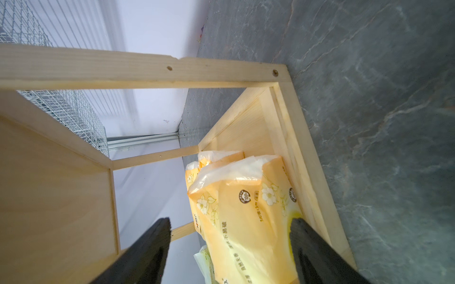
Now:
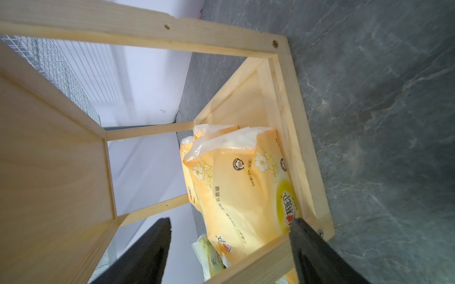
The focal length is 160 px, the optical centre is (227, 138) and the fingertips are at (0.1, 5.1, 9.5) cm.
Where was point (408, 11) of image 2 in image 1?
[386, 50]
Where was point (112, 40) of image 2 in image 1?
[119, 85]
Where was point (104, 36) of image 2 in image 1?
[111, 83]
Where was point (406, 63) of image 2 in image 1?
[387, 96]
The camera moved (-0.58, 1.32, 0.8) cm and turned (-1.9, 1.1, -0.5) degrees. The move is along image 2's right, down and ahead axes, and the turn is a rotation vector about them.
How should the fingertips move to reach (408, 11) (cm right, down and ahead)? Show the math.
Match in image 1: (386, 50)
Lens distortion: small
With the camera's turn undone = (386, 50) rotated by (1.9, -1.1, 0.5) degrees = (384, 46)
Disparity in y = 46 - 11 = 35 px
Pixels from centre = 46 - 138 = -92 px
Depth = (focal length * move down - pixels from centre * move ahead) / disparity = (160 * 1.32 - (-92) * 0.8) / 35 = (211.2 - (-73.6)) / 35 = 284.8 / 35 = 8.1 cm
Right of the camera ~ 9.3 cm
Down from the camera ~ -6.1 cm
From the fingertips = (right, down, depth) - fingertips = (9.3, -6.1, 8.1) - (0.1, 5.1, 9.5) = (9.2, -11.2, -1.4) cm
Between the fingers? no
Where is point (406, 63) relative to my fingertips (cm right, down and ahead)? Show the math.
Match in image 1: (387, 96)
Lens distortion: small
With the camera's turn undone = (387, 96) rotated by (1.9, -1.1, 0.5) degrees = (383, 93)
Disparity in y = 93 - 63 = 30 px
Pixels from centre = 93 - 138 = -45 px
Depth = (focal length * move down - pixels from centre * move ahead) / disparity = (160 * 1.32 - (-45) * 0.8) / 30 = (211.2 - (-36)) / 30 = 247.2 / 30 = 8.2 cm
Right of the camera ~ 9.3 cm
Down from the camera ~ -3.6 cm
From the fingertips = (right, down, depth) - fingertips = (9.3, -3.6, 8.2) - (0.1, 5.1, 9.5) = (9.2, -8.7, -1.3) cm
Between the fingers? no
